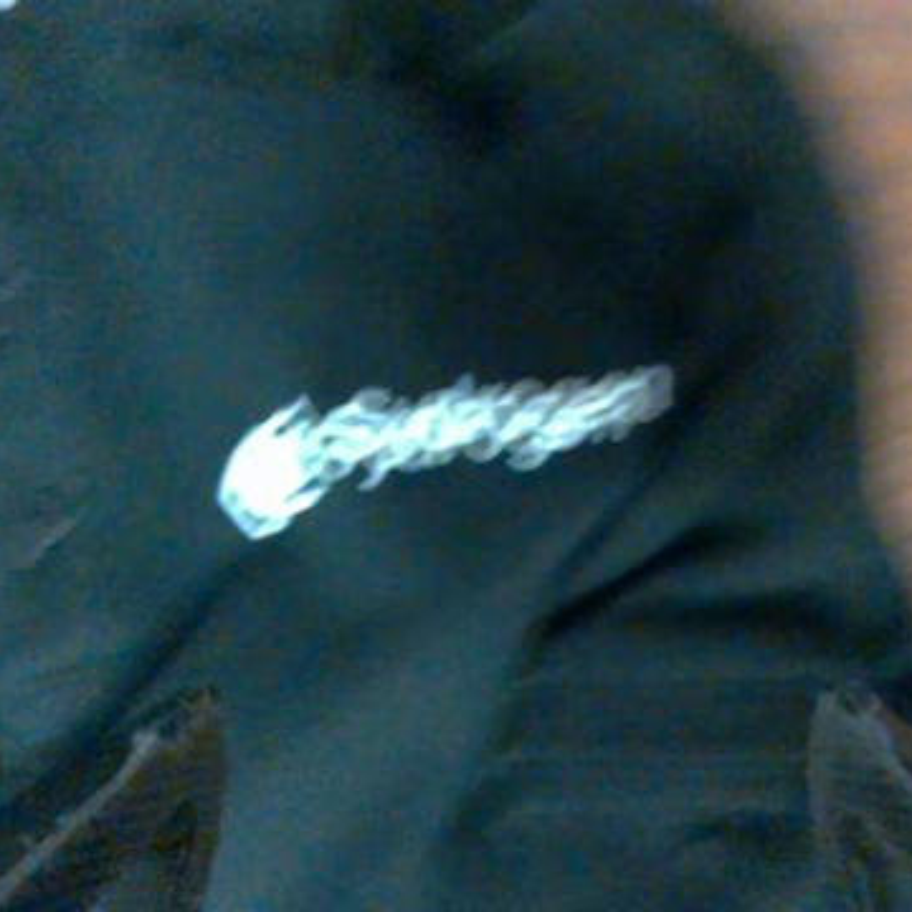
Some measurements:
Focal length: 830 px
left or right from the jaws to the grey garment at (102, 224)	left
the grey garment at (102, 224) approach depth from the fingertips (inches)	5
